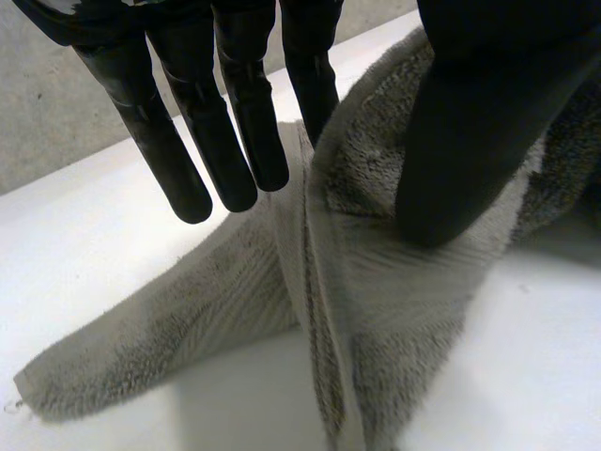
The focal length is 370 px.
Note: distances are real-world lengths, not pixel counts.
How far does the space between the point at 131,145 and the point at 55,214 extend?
18.5 cm

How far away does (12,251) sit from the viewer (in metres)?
0.331

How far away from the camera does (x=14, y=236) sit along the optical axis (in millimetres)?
362

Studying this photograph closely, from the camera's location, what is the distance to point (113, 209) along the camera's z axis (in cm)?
34.5

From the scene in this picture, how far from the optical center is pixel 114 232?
0.302 m

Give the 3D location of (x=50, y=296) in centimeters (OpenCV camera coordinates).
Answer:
(-17.0, 4.6, 24.8)

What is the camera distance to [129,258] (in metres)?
0.261

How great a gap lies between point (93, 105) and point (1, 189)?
0.584 feet

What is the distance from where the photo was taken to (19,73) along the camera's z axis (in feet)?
1.634

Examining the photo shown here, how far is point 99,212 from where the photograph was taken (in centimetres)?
34.7

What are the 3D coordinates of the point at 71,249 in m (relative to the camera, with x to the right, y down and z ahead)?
(-0.187, 0.017, 0.298)

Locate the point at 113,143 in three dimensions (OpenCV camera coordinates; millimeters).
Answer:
(-302, -137, 588)

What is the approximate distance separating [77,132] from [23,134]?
0.223 feet

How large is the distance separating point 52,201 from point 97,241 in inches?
7.17

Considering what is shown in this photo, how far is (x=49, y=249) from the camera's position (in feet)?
1.020

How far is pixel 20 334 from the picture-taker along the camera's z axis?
22.2 cm

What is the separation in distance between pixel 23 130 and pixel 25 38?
12.1 cm

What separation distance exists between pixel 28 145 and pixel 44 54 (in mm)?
128
